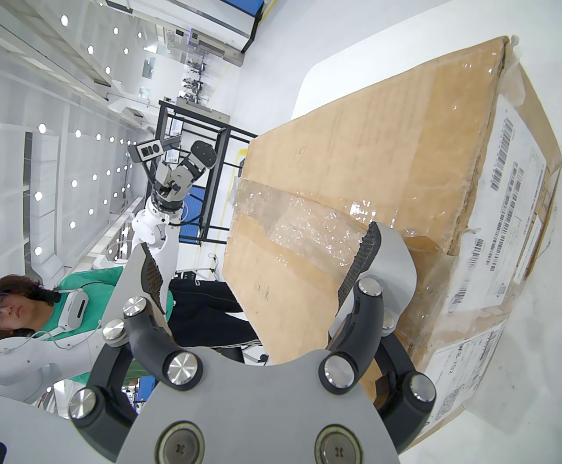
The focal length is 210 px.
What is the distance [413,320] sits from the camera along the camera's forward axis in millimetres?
95

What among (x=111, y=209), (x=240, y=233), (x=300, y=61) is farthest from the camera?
(x=111, y=209)

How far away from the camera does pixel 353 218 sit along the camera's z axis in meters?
0.14

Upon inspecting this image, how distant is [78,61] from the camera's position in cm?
358.0

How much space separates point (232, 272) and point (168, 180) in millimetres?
216

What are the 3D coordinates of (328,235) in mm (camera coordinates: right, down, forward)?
(46, 7, 158)

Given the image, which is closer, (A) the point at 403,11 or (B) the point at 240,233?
(B) the point at 240,233

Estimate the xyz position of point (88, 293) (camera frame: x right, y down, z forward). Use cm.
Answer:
(-69.1, 26.2, 80.7)

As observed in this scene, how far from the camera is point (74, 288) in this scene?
0.80m

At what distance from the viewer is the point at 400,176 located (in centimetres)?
10.9

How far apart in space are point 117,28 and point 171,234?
6.20 m

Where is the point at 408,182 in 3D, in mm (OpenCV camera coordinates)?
(74, -23, 104)

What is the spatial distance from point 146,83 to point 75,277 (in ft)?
17.31

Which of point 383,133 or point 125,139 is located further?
point 125,139

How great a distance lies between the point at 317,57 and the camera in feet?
5.81

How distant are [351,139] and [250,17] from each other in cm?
492.8

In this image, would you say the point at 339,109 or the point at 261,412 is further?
the point at 339,109

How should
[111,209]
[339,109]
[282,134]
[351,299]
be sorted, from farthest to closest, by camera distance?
[111,209] > [282,134] > [339,109] > [351,299]

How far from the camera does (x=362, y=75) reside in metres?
0.36

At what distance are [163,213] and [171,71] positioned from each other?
5.61 meters

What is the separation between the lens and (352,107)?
147mm

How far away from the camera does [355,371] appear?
5.4 cm

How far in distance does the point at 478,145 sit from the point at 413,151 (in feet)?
0.09
